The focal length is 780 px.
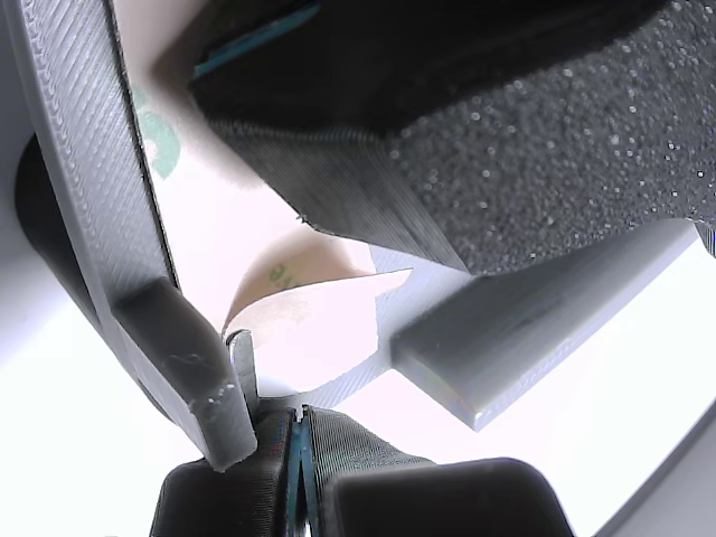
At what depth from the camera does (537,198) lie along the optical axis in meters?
0.070

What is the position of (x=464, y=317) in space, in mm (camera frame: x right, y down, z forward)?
(17, 5, 137)

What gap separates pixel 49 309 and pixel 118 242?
68mm

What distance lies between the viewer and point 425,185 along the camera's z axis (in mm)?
65

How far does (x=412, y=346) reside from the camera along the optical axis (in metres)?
0.132

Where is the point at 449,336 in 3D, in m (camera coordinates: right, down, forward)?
(0.014, 0.009, 0.134)

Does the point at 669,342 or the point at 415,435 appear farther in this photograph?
the point at 669,342

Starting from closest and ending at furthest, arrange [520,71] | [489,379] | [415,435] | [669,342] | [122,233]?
[520,71]
[122,233]
[489,379]
[415,435]
[669,342]

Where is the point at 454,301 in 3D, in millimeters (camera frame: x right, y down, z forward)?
(15, 3, 139)

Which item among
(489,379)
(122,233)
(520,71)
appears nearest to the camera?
(520,71)

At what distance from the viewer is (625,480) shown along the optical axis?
54.1cm

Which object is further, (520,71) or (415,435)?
(415,435)

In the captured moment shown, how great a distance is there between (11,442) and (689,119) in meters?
0.148

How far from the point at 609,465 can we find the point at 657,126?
45.8 cm

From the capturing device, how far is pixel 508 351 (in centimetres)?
13.1

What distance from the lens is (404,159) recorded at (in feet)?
0.203

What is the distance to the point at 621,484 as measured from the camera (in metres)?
0.541

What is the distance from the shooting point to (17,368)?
144 mm

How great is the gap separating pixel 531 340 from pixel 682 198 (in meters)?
0.061

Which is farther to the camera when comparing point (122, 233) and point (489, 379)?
point (489, 379)

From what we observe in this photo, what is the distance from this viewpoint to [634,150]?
0.066 m

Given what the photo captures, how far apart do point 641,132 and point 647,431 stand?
49.1 centimetres

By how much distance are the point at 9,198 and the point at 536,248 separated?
0.093 metres
